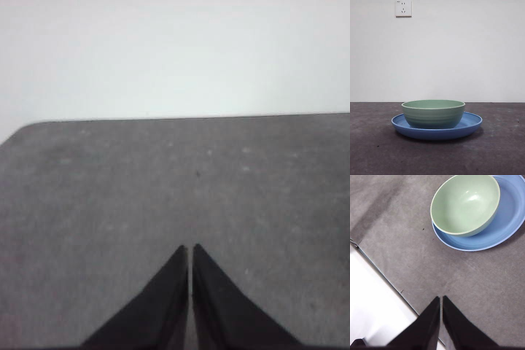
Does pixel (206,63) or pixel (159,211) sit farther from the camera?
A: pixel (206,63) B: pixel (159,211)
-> A
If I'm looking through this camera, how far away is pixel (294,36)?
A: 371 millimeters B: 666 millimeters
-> B
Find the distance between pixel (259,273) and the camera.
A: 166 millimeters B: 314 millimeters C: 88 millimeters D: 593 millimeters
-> B
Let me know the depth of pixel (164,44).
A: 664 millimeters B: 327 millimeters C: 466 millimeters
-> A
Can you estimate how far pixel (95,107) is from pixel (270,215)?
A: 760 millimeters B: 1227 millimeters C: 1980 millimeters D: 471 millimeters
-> D
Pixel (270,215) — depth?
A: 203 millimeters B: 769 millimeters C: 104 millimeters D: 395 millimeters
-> D
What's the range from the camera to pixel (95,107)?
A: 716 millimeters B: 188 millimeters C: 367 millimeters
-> A
